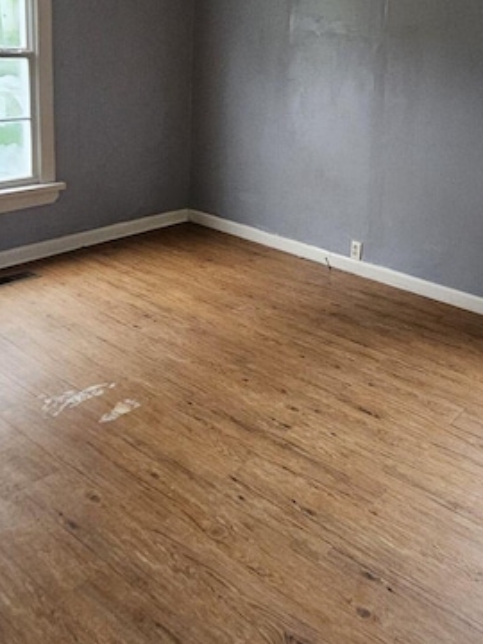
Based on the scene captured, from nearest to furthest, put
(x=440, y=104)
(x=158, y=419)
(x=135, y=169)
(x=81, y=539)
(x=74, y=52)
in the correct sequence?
(x=81, y=539)
(x=158, y=419)
(x=440, y=104)
(x=74, y=52)
(x=135, y=169)

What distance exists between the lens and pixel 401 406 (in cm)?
271

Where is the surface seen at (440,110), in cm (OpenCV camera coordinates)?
(116, -123, 324)

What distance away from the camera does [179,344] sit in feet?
10.6

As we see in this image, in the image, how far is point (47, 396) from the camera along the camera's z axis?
2839 mm

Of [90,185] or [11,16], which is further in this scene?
[90,185]

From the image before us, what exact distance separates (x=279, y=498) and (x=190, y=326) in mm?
1333

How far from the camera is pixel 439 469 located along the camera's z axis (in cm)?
236

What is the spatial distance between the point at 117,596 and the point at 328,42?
3.14 m

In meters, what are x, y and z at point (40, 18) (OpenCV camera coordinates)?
(-1.23, -1.86, 3.60)

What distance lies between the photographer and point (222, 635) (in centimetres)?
182

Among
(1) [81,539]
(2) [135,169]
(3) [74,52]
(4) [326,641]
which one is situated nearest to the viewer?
(4) [326,641]

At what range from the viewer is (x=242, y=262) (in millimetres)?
4261

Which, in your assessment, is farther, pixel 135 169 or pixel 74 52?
pixel 135 169

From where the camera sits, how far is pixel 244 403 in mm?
2756

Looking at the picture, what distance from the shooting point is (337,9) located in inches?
138

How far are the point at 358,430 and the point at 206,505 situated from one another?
68 centimetres

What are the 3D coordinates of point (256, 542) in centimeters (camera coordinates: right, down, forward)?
(7, 62, 209)

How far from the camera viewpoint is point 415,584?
1.93 m

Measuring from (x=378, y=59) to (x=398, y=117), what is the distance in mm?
383

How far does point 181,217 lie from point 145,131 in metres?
0.82

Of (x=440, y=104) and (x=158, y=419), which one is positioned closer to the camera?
(x=158, y=419)

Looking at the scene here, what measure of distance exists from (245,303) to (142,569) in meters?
1.84
